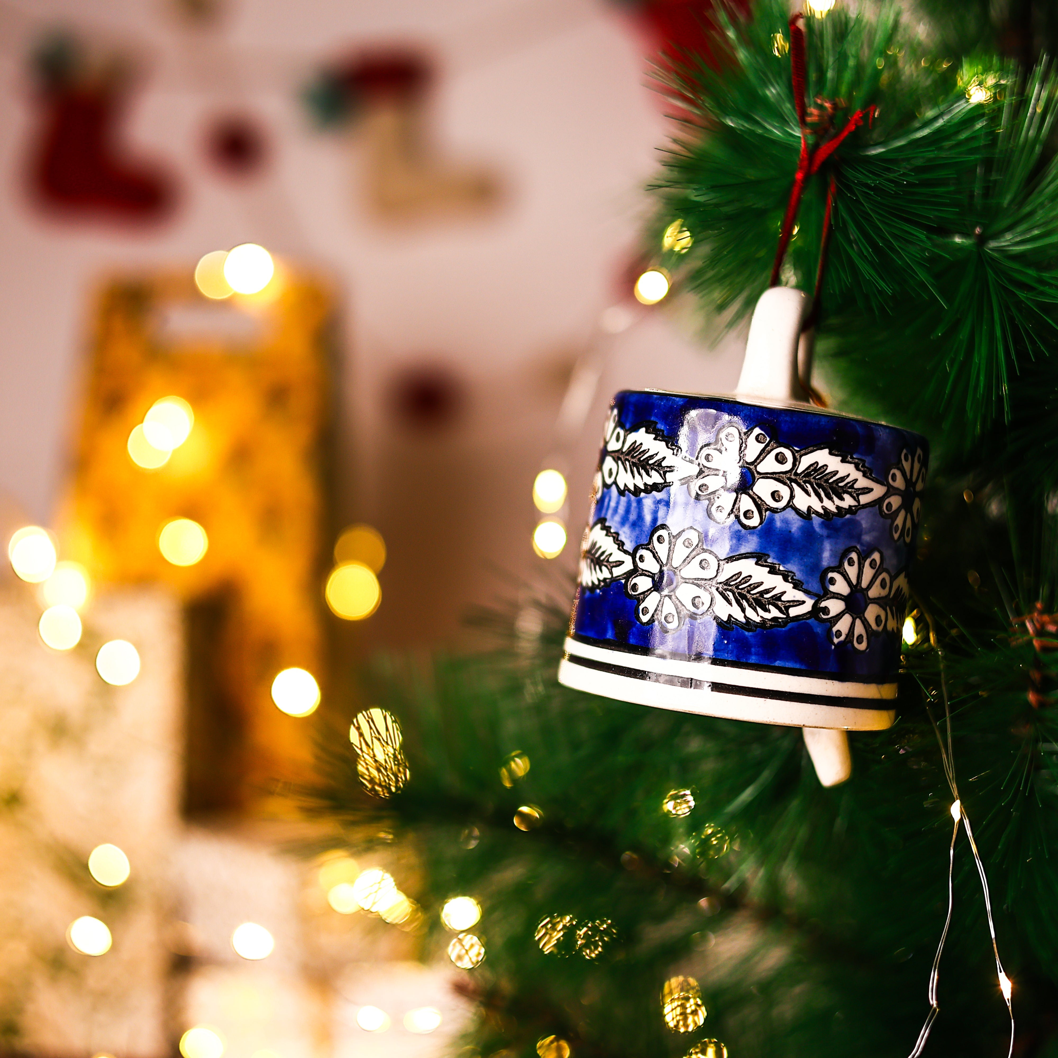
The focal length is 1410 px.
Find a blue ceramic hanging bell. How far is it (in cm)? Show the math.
Location: (749, 553)
Edge pixels: (745, 719), (766, 291)
Apparent size = √((766 − 745)² + (719 − 291)²) = 429 px
Actual size ≈ 8.7 cm
Distance from the camera = focal length × actual size ÷ apparent size = 1410 × 8.7 ÷ 429 = 28.6 cm
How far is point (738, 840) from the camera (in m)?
0.34
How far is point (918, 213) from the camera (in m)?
0.29
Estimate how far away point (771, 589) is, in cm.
28.3
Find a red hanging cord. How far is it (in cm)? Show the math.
Location: (808, 162)
Edge pixels: (802, 14), (808, 319)
Apparent size = √((808 − 802)² + (319 − 14)²) = 305 px
Actual size ≈ 6.2 cm
Distance from the camera = focal length × actual size ÷ apparent size = 1410 × 6.2 ÷ 305 = 28.7 cm
